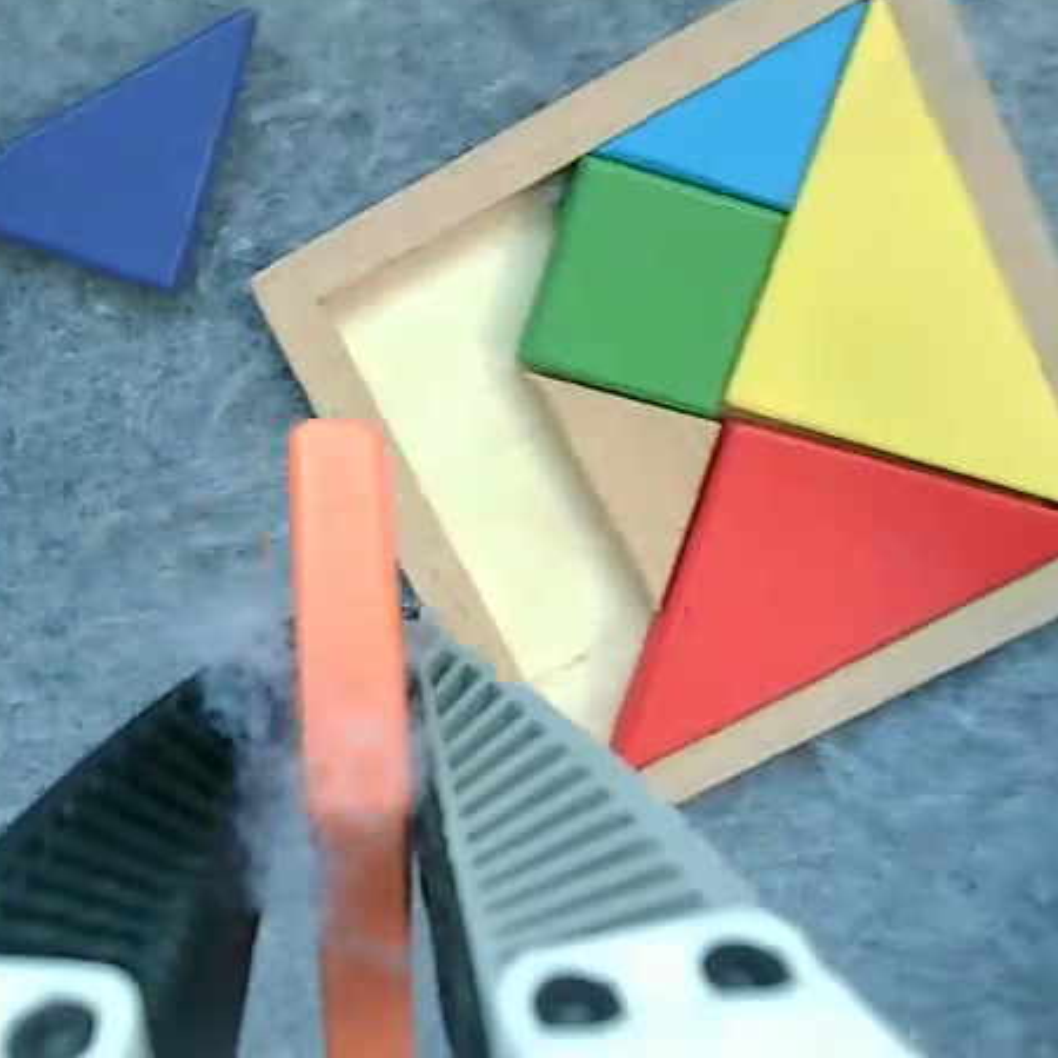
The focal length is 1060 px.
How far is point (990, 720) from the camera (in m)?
0.193
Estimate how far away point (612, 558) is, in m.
0.190
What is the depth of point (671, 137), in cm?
17.2
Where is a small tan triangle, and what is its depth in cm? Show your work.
Pixel: (643, 452)
Edges: (593, 491), (717, 424)
Size in pixels = √((717 − 593)² + (491 − 424)²) = 141 px
True size ≈ 2.3 cm
Distance from the camera = focal length × true size ÷ size in pixels = 1060 × 2.3 ÷ 141 = 17.3 cm
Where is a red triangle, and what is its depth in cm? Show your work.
Pixel: (824, 551)
Edges: (752, 426), (866, 653)
Size in pixels = √((866 − 752)² + (653 − 426)²) = 254 px
True size ≈ 4.5 cm
Distance from the camera = focal length × true size ÷ size in pixels = 1060 × 4.5 ÷ 254 = 18.8 cm
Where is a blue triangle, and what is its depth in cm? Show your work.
Pixel: (741, 139)
Edges: (728, 75), (796, 196)
Size in pixels = √((796 − 728)² + (196 − 75)²) = 139 px
True size ≈ 2.2 cm
Distance from the camera = focal length × true size ÷ size in pixels = 1060 × 2.2 ÷ 139 = 16.8 cm
